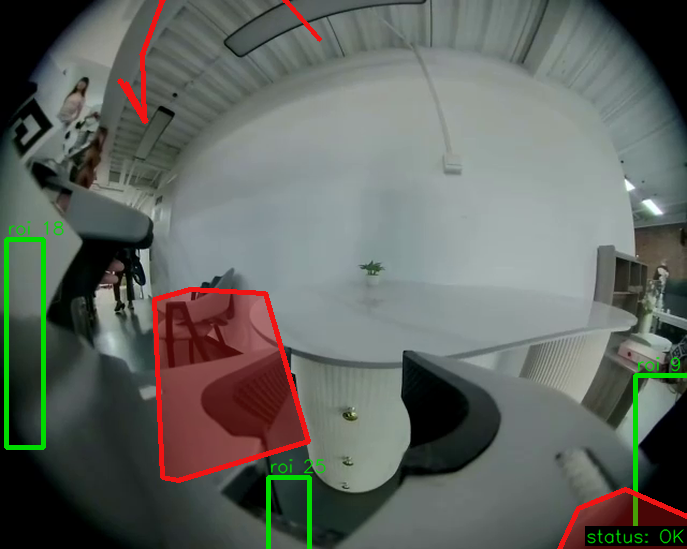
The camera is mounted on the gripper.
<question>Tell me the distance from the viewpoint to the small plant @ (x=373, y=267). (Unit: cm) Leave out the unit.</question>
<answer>61.4</answer>
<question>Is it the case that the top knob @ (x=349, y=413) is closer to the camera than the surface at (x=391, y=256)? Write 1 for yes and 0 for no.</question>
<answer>1</answer>
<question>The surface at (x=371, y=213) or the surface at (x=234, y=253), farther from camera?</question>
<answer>surface at (x=234, y=253)</answer>
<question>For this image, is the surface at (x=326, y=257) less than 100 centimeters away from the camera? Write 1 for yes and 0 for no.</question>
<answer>1</answer>
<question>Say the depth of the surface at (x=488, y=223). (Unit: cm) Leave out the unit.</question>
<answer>57.8</answer>
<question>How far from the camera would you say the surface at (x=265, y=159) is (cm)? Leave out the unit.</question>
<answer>91.6</answer>
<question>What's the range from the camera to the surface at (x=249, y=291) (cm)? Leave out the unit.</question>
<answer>100.4</answer>
